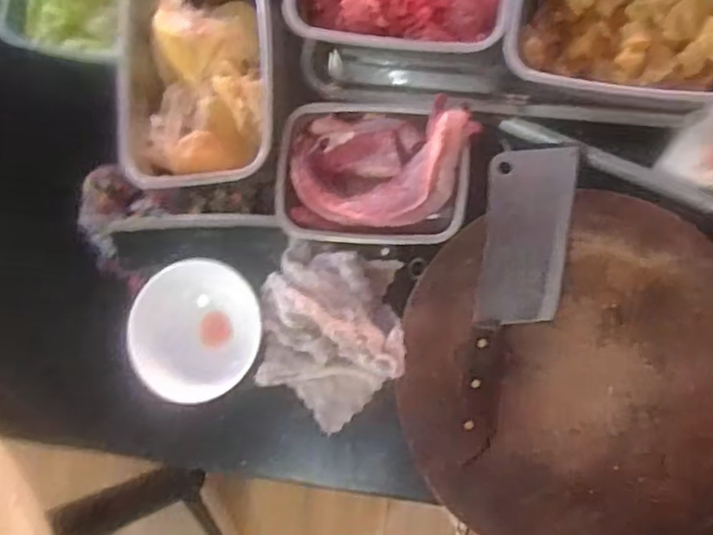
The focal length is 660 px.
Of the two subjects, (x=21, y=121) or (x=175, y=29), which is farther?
(x=21, y=121)

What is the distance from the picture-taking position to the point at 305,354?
26.78 inches

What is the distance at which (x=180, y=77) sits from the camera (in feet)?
2.270

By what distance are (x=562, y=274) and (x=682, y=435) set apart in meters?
0.179

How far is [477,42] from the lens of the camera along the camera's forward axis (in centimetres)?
60.8

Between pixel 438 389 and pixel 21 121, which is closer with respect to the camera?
pixel 438 389

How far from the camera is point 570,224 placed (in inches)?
23.46

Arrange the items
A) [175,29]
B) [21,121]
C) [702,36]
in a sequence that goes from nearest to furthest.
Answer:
1. [702,36]
2. [175,29]
3. [21,121]

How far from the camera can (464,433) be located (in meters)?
0.603

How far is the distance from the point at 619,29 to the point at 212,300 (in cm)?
47.8

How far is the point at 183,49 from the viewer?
2.220 ft

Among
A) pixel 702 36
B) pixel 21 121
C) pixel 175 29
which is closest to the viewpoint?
pixel 702 36

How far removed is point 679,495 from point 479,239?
29.2cm

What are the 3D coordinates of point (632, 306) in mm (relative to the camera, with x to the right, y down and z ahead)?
(254, 37, 577)

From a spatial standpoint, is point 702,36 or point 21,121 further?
point 21,121

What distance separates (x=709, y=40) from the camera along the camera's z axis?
0.539 metres

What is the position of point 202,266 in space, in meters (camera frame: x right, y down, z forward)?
(-0.145, -0.003, 0.708)

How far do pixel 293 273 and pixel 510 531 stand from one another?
31.2cm

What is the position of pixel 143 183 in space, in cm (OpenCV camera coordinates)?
(-19.1, -8.1, 66.8)

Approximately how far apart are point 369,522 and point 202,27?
1.008m

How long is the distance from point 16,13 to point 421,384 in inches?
22.74

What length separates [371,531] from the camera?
1.345 metres

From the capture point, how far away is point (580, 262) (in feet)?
1.944
